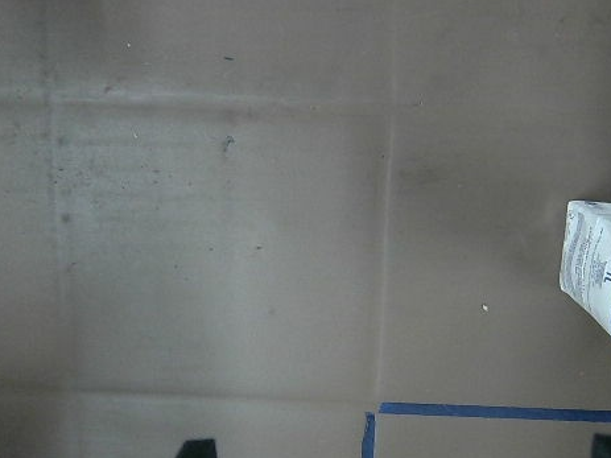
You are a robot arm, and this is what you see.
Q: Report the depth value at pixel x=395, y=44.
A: about 43.9 cm
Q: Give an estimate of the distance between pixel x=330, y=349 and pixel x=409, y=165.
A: about 16.0 cm
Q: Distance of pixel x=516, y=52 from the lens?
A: about 43.2 cm
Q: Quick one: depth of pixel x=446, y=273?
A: about 46.9 cm
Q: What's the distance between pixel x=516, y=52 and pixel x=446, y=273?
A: about 17.4 cm
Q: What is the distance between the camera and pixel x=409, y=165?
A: about 45.6 cm
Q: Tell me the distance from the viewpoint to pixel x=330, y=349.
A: about 49.0 cm
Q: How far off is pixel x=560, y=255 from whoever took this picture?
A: about 45.7 cm
